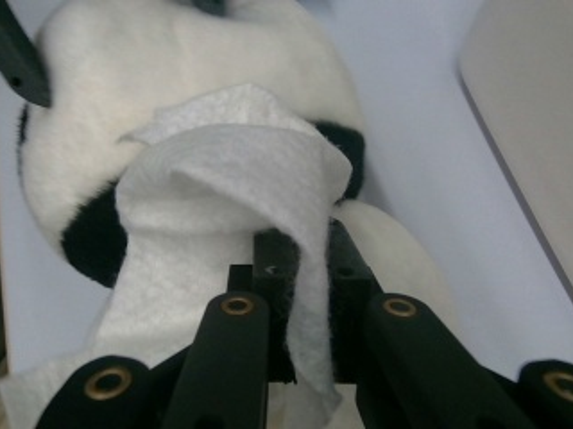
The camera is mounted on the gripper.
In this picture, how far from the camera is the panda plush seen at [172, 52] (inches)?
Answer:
Roughly 5.3 in from the viewpoint.
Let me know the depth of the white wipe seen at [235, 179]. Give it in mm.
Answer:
Roughly 85 mm.
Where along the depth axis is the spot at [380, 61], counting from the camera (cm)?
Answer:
The spot at [380, 61] sits about 27.4 cm away.
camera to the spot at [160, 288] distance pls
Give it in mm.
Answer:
Its depth is about 110 mm.
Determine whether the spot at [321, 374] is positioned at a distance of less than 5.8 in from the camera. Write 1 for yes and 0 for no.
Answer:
1
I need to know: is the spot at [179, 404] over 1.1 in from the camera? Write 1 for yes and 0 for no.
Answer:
1
